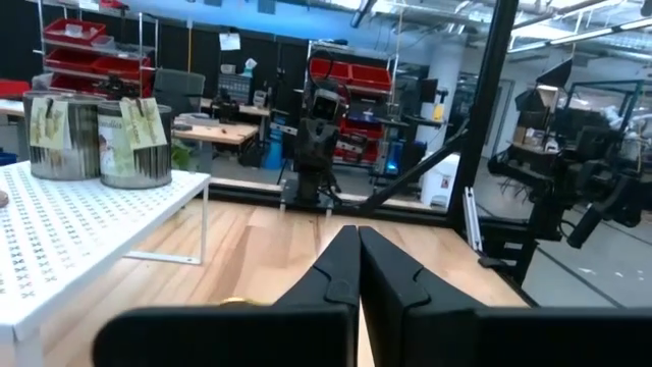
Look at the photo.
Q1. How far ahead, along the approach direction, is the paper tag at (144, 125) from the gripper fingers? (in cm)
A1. Approximately 25.1 centimeters

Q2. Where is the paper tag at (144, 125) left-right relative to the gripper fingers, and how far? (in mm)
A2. Left 207 millimeters

